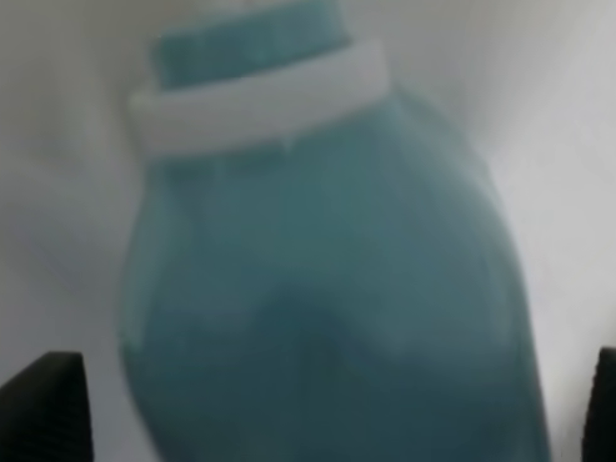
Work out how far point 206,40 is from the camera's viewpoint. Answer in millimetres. 150
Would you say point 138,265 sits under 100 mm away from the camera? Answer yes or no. No
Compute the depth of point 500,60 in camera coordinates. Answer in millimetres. 153
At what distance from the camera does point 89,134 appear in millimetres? 158
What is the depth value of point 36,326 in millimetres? 174
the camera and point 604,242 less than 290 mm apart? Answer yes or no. Yes
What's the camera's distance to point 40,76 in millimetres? 154
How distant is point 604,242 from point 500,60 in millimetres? 47
